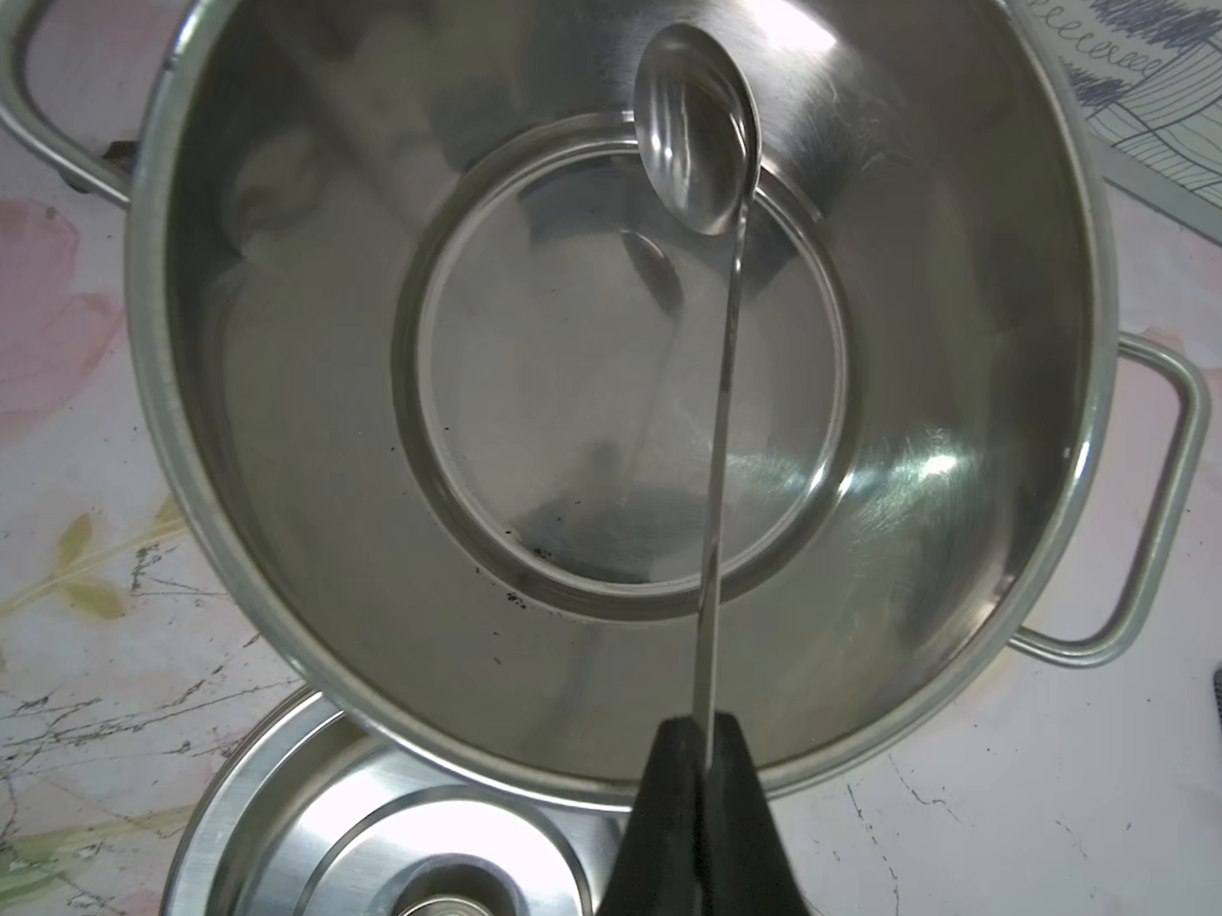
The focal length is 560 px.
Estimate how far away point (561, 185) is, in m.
0.309
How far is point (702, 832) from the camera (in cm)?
7.2
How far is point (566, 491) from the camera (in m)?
0.305
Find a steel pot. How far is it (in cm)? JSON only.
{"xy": [427, 382], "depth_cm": 29.2}
